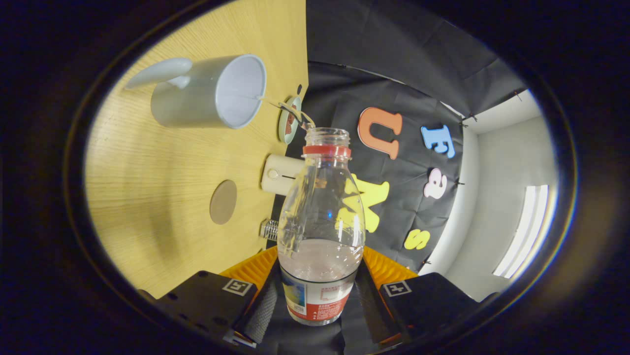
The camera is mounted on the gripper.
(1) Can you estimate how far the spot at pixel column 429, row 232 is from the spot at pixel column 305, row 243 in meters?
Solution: 1.420m.
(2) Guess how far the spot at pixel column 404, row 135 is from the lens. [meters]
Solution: 0.912m.
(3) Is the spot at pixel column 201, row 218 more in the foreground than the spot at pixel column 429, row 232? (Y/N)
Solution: Y.
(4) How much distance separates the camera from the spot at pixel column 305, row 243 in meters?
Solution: 0.090m.
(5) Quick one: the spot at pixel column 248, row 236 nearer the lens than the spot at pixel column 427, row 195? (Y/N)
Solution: Y.
